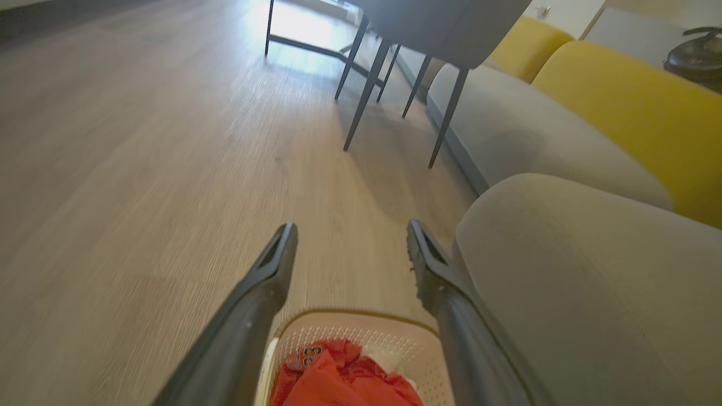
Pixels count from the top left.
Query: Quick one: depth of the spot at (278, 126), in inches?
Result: 43.6 in
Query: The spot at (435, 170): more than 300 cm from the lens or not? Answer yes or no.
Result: no
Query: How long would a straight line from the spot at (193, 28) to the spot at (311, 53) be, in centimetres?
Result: 74.7 cm
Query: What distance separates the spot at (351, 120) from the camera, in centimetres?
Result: 132.8 cm
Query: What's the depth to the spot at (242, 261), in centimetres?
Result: 62.3 cm
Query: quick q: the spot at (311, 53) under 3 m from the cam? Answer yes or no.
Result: yes
